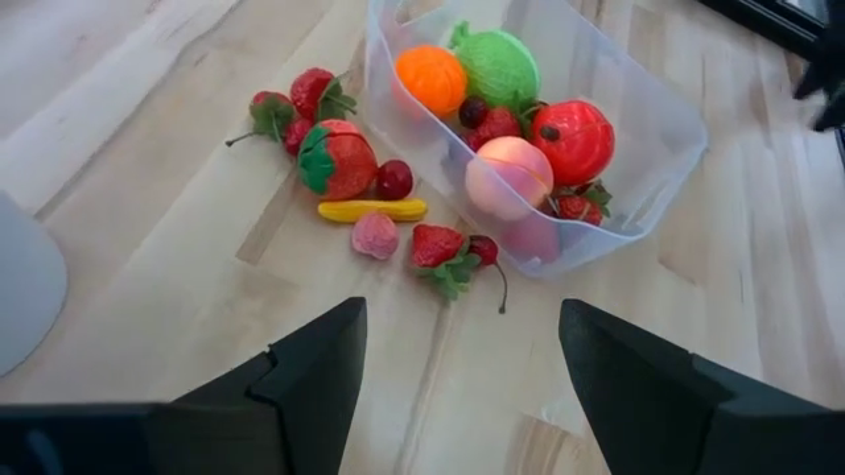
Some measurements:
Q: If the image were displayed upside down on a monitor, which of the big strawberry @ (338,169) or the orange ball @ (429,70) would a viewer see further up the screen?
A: the big strawberry
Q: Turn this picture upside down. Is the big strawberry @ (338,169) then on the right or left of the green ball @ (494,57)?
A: right
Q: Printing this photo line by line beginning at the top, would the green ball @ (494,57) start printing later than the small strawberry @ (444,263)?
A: no
